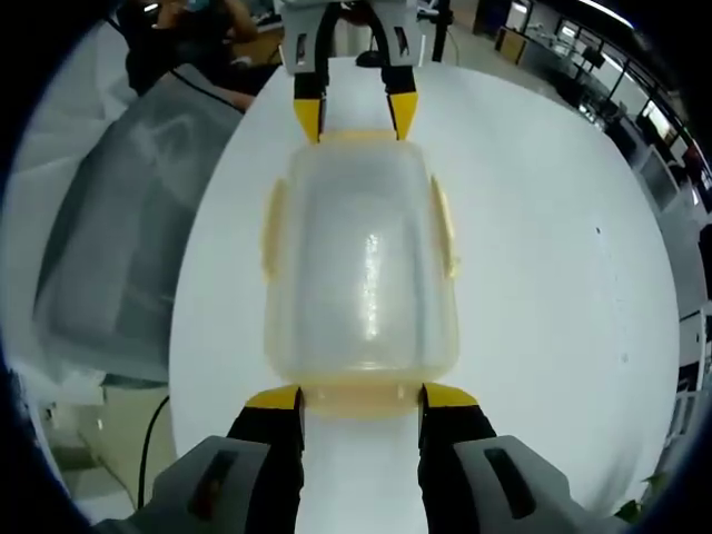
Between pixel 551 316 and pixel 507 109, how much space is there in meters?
0.412

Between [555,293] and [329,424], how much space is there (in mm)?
267

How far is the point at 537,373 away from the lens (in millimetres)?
170

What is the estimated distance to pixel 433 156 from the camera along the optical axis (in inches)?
10.11

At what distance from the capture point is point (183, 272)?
216 mm

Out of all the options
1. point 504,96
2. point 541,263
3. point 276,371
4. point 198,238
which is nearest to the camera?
point 276,371

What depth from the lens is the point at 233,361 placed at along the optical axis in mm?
185

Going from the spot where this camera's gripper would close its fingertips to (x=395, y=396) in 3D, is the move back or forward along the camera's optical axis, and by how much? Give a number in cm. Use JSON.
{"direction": "back", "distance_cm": 1.9}

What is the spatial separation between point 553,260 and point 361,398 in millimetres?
262

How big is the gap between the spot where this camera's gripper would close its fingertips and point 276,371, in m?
0.103

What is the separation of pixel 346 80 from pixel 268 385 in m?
0.494

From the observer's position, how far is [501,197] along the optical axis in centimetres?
23.7

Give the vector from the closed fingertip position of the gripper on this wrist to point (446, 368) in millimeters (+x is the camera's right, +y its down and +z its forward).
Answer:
(60, 23, 46)

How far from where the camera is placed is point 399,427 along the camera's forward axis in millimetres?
164

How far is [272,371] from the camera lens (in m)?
0.182

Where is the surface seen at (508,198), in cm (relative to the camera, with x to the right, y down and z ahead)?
(18.3, -9.2, 23.6)

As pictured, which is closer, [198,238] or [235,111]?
[198,238]

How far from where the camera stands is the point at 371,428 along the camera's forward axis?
6.48 inches

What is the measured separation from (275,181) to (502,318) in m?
0.283

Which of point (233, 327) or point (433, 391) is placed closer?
point (433, 391)

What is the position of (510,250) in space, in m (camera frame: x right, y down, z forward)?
(0.160, -0.024, 0.213)

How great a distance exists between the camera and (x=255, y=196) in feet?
0.797

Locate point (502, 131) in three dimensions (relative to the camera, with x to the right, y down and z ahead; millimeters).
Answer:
(237, -236, 286)

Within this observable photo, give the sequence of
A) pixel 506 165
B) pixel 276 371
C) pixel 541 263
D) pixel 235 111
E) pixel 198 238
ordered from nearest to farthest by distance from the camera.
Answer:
pixel 276 371 → pixel 541 263 → pixel 198 238 → pixel 506 165 → pixel 235 111

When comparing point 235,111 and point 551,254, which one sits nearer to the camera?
point 551,254

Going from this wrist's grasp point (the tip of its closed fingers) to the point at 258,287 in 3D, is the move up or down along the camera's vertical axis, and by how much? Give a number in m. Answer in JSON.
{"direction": "up", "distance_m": 0.042}

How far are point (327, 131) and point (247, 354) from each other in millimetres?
283
